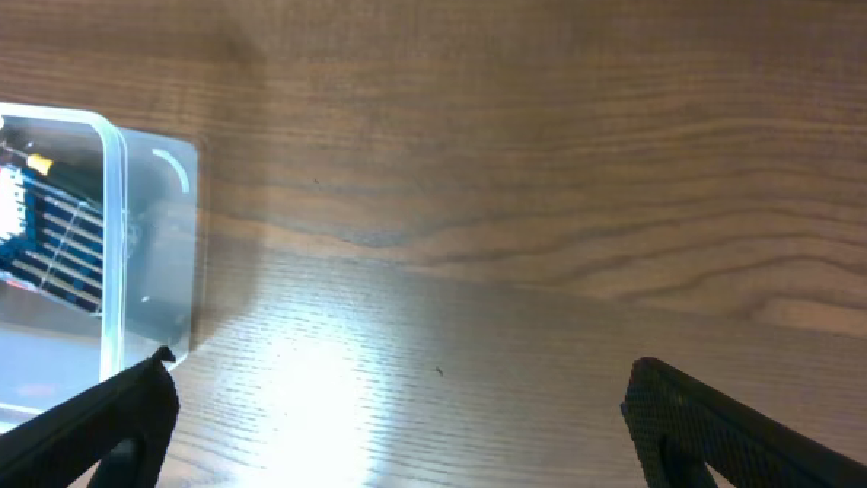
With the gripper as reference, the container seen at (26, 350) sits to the left.
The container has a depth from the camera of 38 centimeters.
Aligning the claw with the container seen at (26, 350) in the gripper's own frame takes 30 centimeters left and 18 centimeters down.
